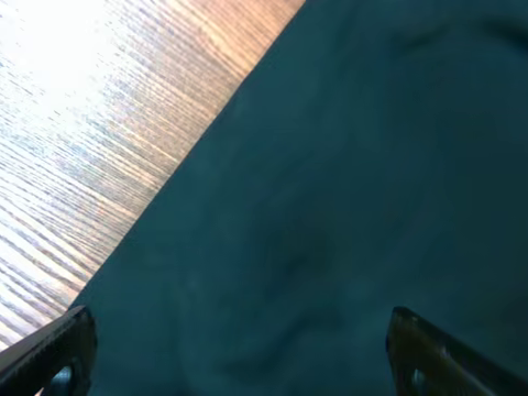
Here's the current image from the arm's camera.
the cloth at (380, 187) offset left or right of the fingertips: right 3.2 inches
the cloth at (380, 187) ahead of fingertips along the approach axis: 4.9 inches
